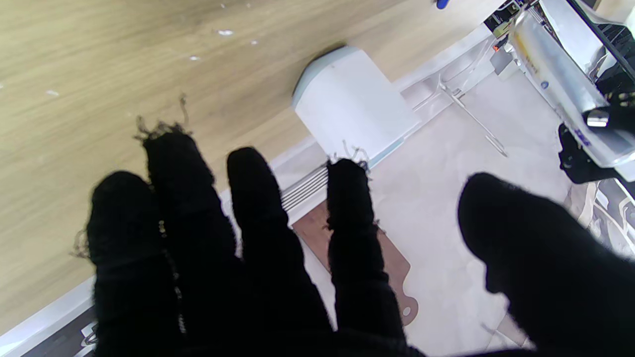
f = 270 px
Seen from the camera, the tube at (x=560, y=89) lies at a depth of 29 cm.
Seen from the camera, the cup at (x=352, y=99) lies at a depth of 27 cm.
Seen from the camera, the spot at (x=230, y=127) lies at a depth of 28 cm.
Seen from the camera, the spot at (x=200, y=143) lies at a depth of 26 cm.
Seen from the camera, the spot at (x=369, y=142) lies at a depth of 27 cm.
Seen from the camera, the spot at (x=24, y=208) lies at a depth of 18 cm.
